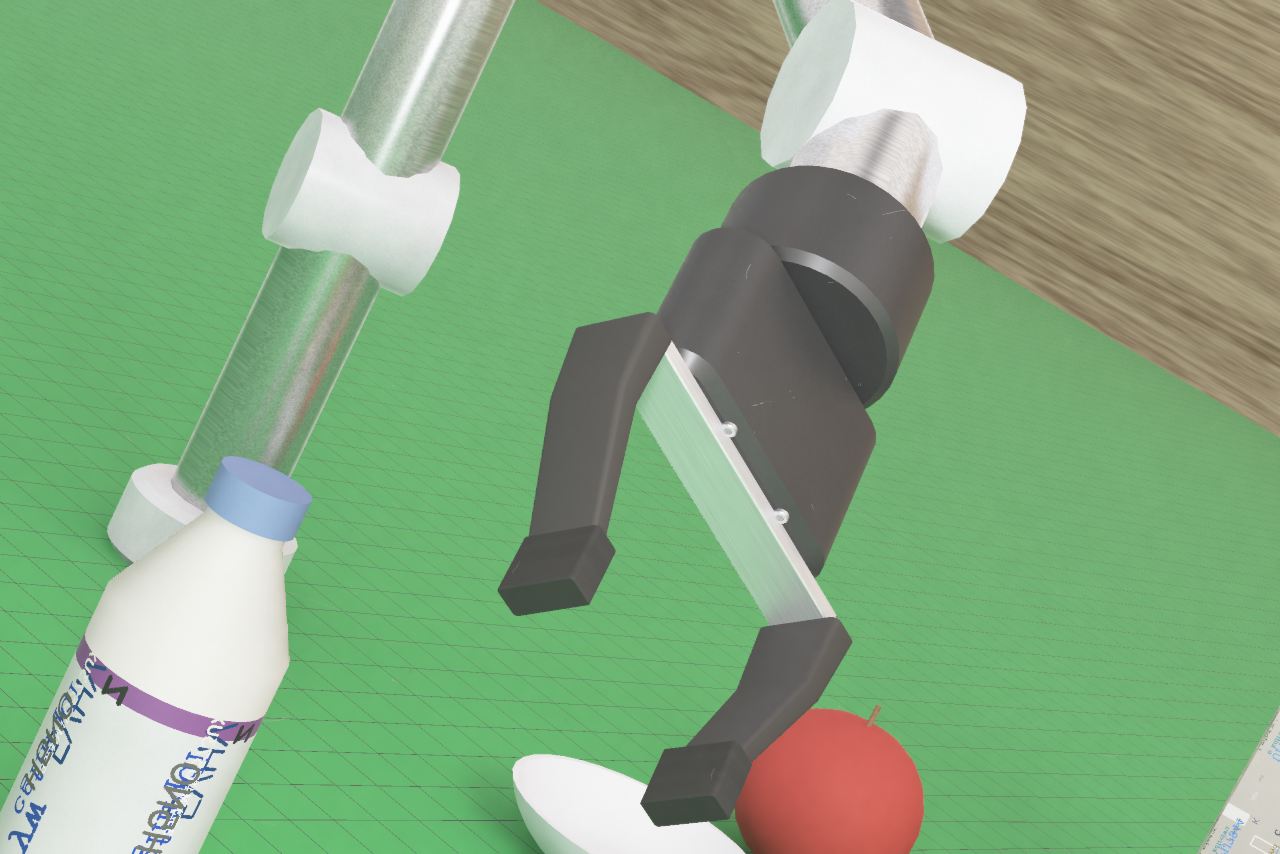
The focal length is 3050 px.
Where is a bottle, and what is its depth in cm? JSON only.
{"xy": [166, 683], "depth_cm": 91.4}
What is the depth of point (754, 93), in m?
4.31
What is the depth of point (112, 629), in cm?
92.0
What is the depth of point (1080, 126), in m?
4.01
